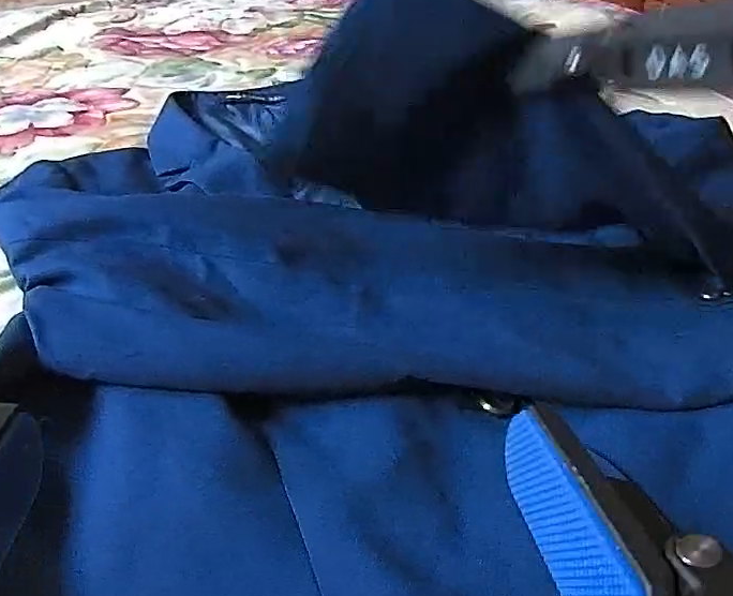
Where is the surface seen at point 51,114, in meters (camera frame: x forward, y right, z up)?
(0.558, -0.295, 0.172)

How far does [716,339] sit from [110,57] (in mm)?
744

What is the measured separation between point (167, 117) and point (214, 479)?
0.340 meters

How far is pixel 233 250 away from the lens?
1.054ft

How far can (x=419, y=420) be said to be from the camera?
0.261m

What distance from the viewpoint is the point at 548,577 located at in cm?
19.6

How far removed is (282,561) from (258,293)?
0.467ft

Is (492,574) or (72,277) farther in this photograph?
(72,277)

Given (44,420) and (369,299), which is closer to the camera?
(44,420)

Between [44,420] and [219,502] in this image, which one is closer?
[219,502]

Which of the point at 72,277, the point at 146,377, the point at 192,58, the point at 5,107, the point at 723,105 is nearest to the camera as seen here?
the point at 146,377

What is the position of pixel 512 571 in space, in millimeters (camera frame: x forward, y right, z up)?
(199, 49, -89)

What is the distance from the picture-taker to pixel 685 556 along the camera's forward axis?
0.252 ft

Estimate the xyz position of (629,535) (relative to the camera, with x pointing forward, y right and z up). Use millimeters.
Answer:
(83, 37, -33)

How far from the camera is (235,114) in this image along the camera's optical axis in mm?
492

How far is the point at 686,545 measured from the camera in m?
0.079

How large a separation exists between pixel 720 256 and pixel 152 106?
505 millimetres

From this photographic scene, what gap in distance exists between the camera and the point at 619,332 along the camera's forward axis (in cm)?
31.5

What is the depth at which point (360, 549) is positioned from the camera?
207mm

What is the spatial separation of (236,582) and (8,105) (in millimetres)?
579

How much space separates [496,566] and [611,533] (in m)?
0.131

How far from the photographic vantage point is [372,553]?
206 millimetres

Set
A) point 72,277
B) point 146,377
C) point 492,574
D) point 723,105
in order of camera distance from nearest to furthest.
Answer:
point 492,574 → point 146,377 → point 72,277 → point 723,105
